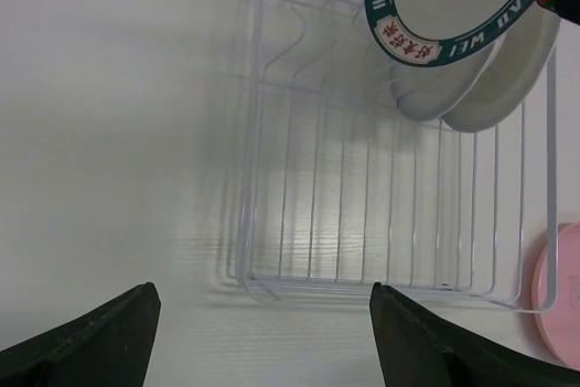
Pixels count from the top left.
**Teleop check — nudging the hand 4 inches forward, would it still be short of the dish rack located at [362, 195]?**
yep

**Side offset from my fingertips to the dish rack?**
right by 3.8 inches

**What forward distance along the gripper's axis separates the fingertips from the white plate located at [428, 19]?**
approximately 11.3 inches

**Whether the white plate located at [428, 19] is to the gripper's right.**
yep

